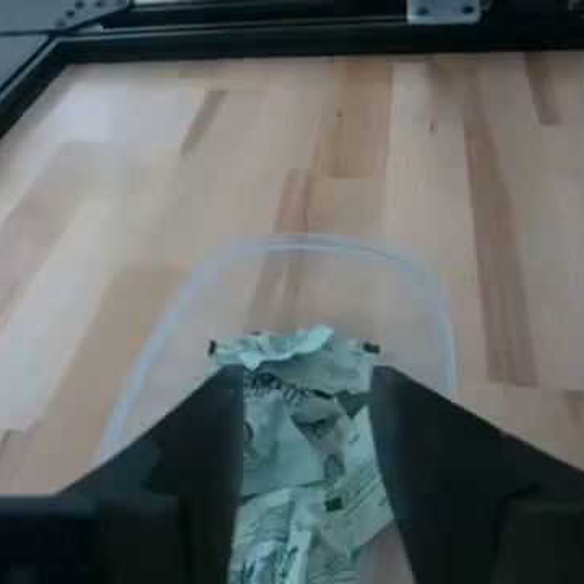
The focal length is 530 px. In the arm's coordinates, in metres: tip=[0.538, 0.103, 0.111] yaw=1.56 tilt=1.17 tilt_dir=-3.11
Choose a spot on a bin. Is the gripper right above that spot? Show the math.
Bin: pixel (427, 309)
Spot straight below the gripper: (321, 523)
Offset right in the image ≈ 0.054 m
Offset up in the image ≈ 0.099 m
Image right, in the arm's axes = (cos(yaw), sin(yaw)) = (cos(1.56), sin(1.56)) = (0.011, 1.000)
Image up, in the arm's axes = (-sin(yaw), cos(yaw)) = (-1.000, 0.011)
Move = offset right × image right + offset up × image up = 0.054 × (0.011, 1.000) + 0.099 × (-1.000, 0.011) = (-0.098, 0.055) m
Goal = tip + move = (0.538, 0.103) + (-0.098, 0.055) = (0.440, 0.158) m
Distance to move = √((-0.098)² + 0.055²) = 0.112 m
Lined up (within 0.02 m)? 0.112 ≥ 0.02, so no
